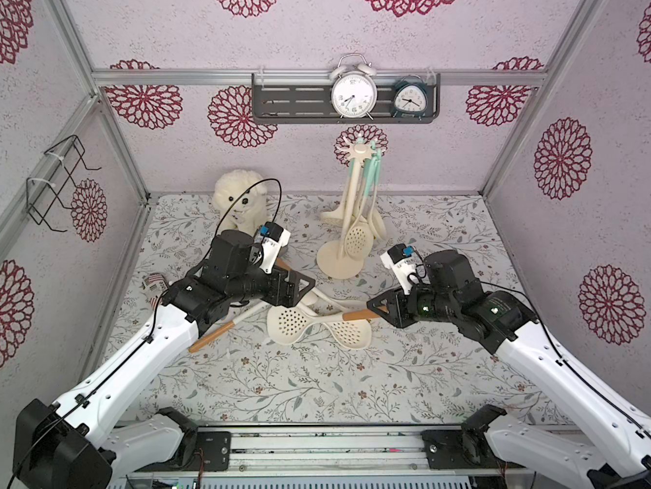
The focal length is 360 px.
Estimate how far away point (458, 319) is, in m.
0.556
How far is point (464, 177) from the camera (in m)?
1.239
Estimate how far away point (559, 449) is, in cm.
52.4
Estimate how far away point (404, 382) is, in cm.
85.1
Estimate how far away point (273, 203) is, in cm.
121.4
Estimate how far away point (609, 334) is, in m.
0.799
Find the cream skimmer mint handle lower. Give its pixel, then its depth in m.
(378, 224), 1.015 m
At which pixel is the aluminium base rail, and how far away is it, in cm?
(387, 452), 77.0 cm
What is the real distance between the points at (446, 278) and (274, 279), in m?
0.290
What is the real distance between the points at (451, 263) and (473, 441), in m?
0.359
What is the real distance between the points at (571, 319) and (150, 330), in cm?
98.4
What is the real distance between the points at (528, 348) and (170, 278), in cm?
87.0
